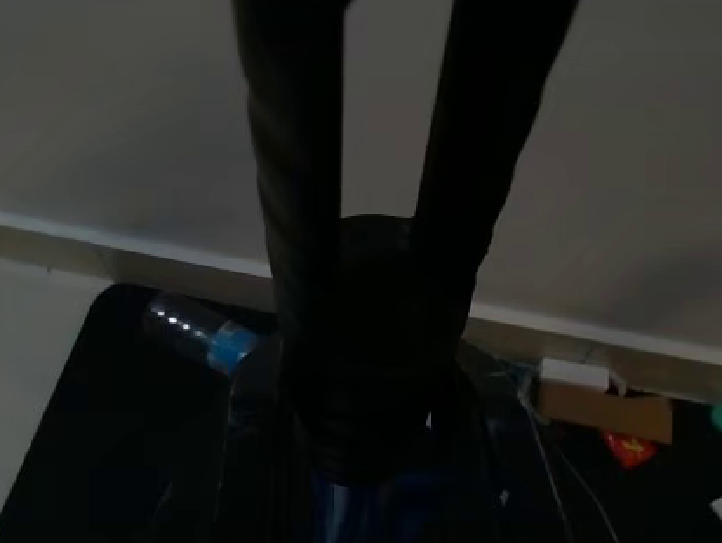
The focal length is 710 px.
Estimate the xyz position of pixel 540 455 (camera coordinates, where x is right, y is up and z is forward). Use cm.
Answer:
(2.0, -2.1, 8.1)

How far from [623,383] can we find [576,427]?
73mm

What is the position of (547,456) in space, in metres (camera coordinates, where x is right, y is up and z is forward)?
(0.023, -0.023, 0.089)

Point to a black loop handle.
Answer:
(399,115)

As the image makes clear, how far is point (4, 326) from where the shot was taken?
2.886ft

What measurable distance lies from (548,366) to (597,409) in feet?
0.23

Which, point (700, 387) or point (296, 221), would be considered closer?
point (296, 221)

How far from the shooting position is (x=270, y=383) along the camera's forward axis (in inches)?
3.51

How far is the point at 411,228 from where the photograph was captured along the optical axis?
0.258 ft

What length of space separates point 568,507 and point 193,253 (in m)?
0.76

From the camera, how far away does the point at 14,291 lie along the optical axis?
0.90 meters

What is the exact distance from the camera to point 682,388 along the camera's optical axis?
81.4cm

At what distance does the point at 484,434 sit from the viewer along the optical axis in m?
0.08

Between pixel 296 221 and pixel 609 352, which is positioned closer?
pixel 296 221

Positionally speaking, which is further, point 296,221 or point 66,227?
point 66,227

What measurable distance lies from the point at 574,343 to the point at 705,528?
0.23 m

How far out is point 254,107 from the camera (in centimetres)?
6.5

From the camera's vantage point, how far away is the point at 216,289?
2.797ft
